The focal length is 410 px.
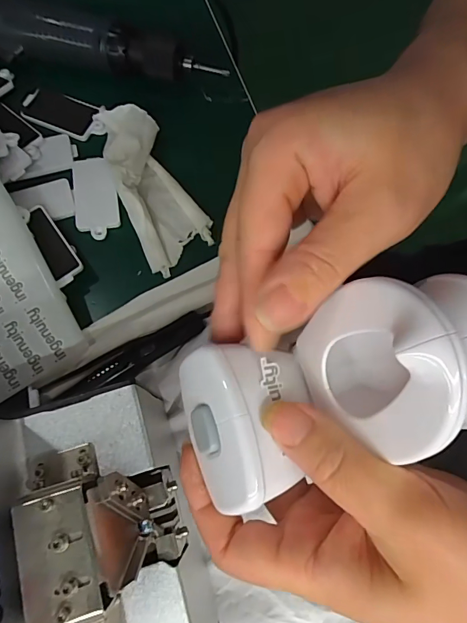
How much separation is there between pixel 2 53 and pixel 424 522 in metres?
0.42

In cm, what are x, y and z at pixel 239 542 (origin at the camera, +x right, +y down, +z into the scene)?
(0.2, 9.1, 16.1)

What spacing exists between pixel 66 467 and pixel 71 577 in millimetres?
43

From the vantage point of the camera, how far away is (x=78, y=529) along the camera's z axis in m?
0.15

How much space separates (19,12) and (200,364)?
0.34 m

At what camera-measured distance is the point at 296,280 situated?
0.14 meters

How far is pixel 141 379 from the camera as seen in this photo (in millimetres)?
264

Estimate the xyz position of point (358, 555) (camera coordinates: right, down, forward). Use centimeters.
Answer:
(4.4, 8.5, 14.2)

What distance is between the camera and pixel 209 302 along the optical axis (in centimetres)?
27.5

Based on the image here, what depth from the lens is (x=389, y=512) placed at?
0.437 ft

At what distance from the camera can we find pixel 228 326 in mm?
185

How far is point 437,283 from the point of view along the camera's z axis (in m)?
0.17

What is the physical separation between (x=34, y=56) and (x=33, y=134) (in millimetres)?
75

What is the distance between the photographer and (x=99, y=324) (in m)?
0.27

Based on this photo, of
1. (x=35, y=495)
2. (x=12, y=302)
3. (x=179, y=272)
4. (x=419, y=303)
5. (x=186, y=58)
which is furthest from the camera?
(x=186, y=58)

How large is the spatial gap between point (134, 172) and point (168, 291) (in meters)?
0.09

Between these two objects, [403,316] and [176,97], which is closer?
[403,316]

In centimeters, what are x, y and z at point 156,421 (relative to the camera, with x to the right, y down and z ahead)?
(-4.7, 6.8, 25.2)

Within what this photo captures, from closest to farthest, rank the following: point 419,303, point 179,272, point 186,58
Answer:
point 419,303 < point 179,272 < point 186,58

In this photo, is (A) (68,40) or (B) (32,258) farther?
(A) (68,40)

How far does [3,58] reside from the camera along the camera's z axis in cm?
33.4

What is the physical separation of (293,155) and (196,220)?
16.3cm

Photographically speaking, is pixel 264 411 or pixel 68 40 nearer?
pixel 264 411
